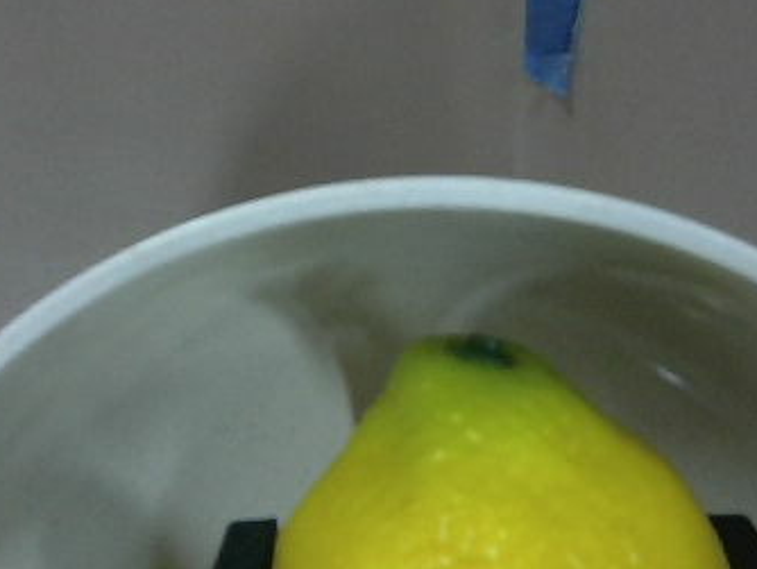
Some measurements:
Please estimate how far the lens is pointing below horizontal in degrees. about 78 degrees
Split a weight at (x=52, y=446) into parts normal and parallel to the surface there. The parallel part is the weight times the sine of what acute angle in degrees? about 74 degrees
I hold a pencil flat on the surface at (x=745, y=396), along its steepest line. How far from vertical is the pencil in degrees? about 75 degrees
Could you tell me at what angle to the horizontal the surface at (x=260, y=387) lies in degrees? about 37 degrees
